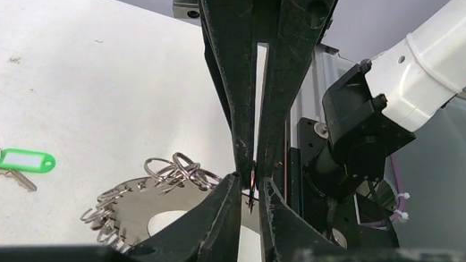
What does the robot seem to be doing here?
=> It seems to be reaching its gripper down toward a metal object with a coiled wire edge.
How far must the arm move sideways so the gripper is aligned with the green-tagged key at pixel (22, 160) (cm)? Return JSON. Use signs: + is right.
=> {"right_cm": -21.8}
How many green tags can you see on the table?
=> There is one green tag.
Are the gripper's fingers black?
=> Yes, they're black.
